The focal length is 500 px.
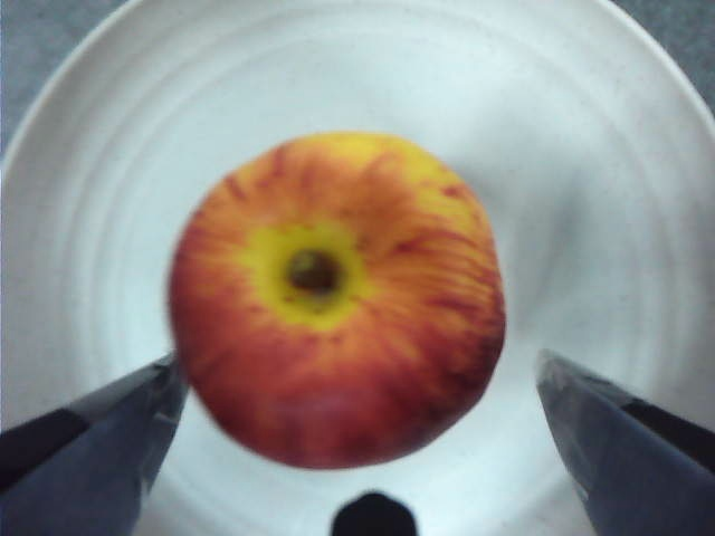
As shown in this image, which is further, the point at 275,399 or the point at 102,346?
the point at 102,346

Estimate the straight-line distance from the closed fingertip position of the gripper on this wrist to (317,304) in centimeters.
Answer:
4.2

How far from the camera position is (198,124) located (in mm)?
168

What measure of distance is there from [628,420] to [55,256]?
172 mm

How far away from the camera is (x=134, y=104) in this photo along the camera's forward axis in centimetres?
17.0

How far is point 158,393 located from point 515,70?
0.137 metres

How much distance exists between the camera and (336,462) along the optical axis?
96 mm

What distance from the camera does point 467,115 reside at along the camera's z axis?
0.162 metres

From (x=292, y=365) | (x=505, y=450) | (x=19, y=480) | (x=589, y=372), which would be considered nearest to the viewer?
(x=19, y=480)

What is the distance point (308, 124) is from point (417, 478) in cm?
11.8

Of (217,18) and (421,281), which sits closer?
(421,281)

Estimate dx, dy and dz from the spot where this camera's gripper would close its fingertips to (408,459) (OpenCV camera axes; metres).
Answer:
(0.013, 0.034, 0.022)

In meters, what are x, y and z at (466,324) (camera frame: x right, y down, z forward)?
(0.019, 0.011, 0.095)

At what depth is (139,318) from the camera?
0.164 m

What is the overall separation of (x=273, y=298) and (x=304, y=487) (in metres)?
0.086

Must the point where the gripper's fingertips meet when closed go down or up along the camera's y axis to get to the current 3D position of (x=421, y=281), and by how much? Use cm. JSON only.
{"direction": "up", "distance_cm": 2.3}

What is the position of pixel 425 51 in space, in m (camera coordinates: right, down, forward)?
(0.019, -0.070, 0.164)

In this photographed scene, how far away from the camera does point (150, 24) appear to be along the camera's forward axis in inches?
6.77

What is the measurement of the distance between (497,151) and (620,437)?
0.094m

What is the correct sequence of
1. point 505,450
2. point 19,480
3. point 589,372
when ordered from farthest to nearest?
point 505,450 → point 589,372 → point 19,480

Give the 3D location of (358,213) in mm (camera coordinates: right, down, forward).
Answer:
(-2, -10, 98)

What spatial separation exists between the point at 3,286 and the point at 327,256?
5.24 inches

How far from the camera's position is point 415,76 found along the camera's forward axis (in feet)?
0.539

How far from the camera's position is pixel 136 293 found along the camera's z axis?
0.165 m

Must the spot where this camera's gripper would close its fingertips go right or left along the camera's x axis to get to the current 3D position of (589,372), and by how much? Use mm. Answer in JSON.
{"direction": "right", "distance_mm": 53}

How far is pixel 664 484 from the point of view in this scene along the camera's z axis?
0.088 metres

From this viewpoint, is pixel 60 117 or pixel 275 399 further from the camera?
pixel 60 117
